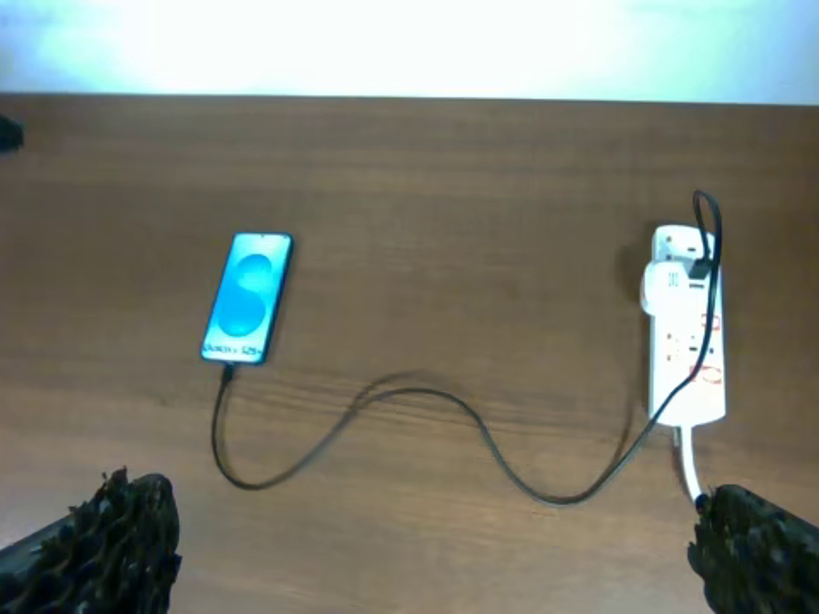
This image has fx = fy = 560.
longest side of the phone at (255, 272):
6.1 in.
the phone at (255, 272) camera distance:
25.1 in.
